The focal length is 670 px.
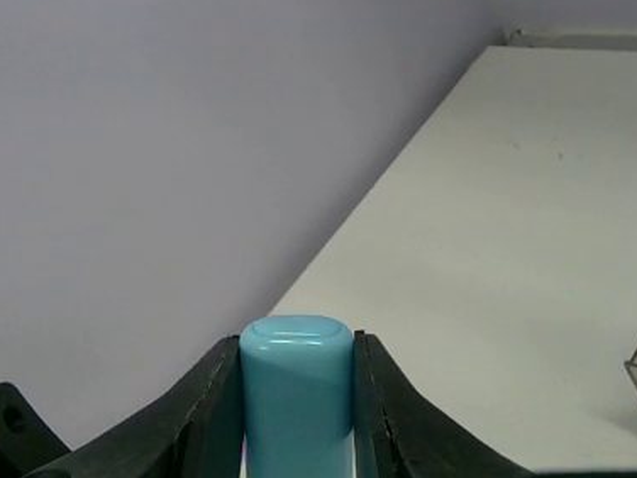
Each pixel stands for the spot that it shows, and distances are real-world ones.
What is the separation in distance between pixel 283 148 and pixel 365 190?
12.1cm

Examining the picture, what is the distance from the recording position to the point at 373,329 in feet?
1.899

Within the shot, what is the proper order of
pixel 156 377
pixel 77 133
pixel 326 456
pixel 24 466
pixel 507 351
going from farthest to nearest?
pixel 156 377 > pixel 77 133 > pixel 507 351 > pixel 24 466 > pixel 326 456

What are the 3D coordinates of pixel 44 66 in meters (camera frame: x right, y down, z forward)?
(-0.213, -0.133, 0.526)

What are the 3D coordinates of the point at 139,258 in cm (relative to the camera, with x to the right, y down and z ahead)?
(-16.3, 1.8, 61.4)

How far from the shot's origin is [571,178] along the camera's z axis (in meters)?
0.570

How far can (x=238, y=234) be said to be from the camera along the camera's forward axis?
26.35 inches

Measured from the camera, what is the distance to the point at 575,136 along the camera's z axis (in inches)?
23.60

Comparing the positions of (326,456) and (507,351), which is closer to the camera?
(326,456)

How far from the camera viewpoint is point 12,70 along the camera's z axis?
513 mm

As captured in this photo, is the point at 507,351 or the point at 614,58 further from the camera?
the point at 614,58

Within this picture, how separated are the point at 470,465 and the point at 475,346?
448 millimetres

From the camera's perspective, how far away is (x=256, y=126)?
0.651 m

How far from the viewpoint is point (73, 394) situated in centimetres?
60.9

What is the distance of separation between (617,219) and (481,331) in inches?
5.37

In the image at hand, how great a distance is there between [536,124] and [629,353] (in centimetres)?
27.1

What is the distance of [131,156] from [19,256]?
4.91 inches

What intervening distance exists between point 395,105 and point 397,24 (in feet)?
0.279

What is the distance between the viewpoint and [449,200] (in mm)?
634

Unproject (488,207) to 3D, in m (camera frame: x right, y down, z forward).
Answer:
(0.153, -0.028, 0.601)

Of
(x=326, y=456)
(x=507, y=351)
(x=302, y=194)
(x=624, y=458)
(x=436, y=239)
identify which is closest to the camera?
(x=326, y=456)

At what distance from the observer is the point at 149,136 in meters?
0.590
